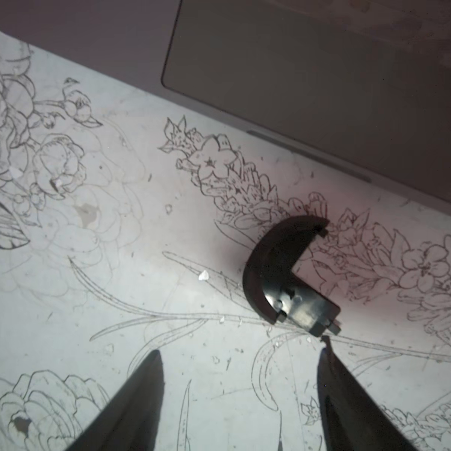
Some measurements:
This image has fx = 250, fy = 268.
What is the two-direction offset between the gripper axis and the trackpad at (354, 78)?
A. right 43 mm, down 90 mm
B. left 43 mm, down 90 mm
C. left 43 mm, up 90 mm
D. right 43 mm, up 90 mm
D
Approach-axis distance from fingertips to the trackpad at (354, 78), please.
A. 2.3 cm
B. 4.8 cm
B
